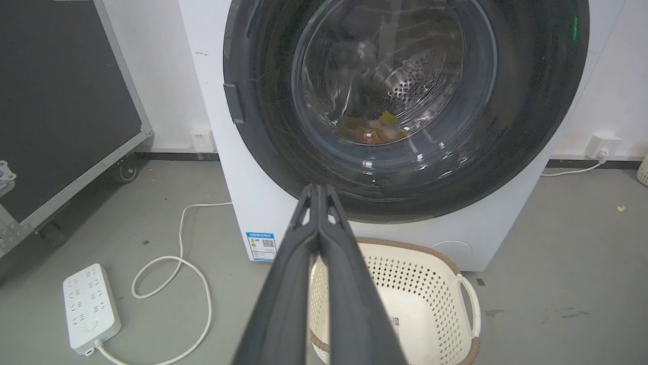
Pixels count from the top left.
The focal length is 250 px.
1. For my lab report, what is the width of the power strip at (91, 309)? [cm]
Approx. 11.5 centimetres
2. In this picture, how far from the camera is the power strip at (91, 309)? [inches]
Approx. 22.4 inches
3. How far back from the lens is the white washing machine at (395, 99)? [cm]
Approx. 42.5 centimetres
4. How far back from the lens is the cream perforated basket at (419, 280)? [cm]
Approx. 57.6 centimetres
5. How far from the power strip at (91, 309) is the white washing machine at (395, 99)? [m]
Approx. 0.836 metres
